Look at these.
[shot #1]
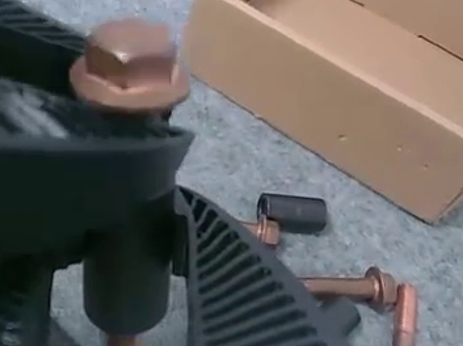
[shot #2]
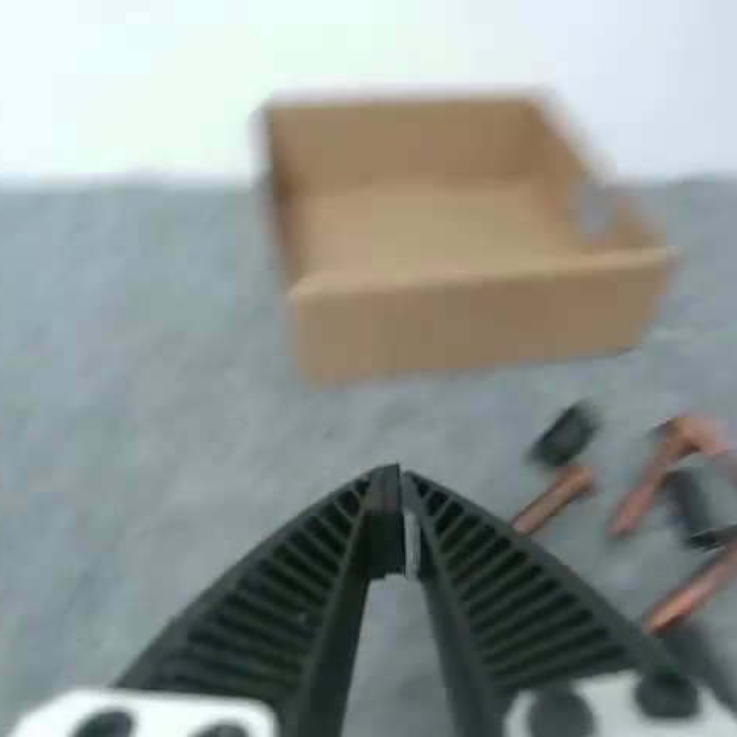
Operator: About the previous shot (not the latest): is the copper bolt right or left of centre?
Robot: left
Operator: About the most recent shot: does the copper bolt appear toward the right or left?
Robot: right
